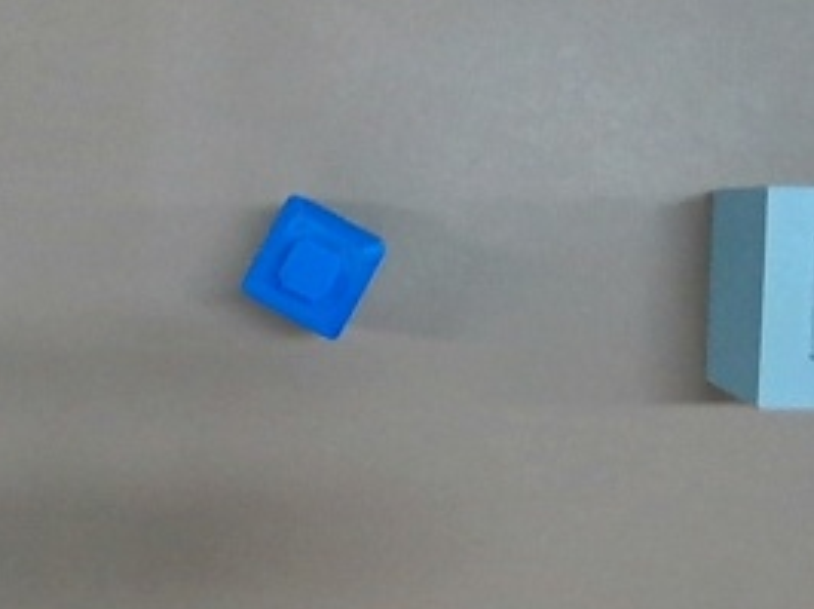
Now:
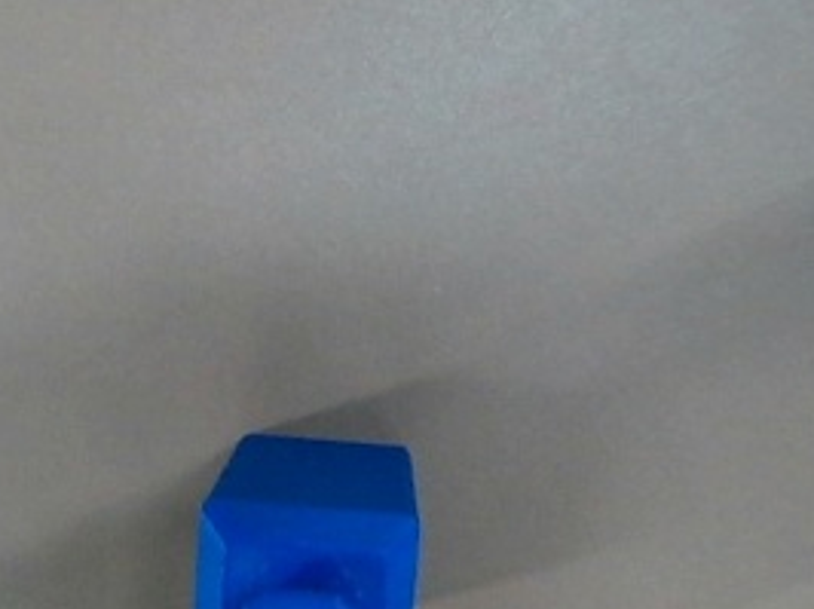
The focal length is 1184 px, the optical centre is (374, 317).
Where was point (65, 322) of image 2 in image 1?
[237, 97]
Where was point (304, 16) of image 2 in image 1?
out of view
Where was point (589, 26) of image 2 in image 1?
[571, 66]
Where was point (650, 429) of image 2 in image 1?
[512, 287]
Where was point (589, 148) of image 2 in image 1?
[544, 128]
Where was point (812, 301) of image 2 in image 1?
[623, 257]
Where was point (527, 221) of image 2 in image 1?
[497, 151]
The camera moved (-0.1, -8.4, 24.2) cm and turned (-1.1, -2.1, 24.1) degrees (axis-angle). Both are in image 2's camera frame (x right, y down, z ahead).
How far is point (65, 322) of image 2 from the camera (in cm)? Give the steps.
Match in image 1: (237, 97)
Lens distortion: small
Corrected for the turn = (237, 97) rotated by (1.1, 2.1, -24.1) degrees = (197, 141)
Parallax in y = 141 - 322 = -181 px
Pixels from centre = 141 - 317 = -176 px
Depth = (focal length * move down - pixels from centre * move ahead) / parallax = (1184 * (-8.4) - (-176) * 24.2) / (-181) = (-9945.6 - (-4259.2)) / (-181) = -5686.4 / (-181) = 31.4 cm
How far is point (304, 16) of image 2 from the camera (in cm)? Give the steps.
Match in image 1: out of view, so can't triangulate
Estimated depth: about 30.2 cm
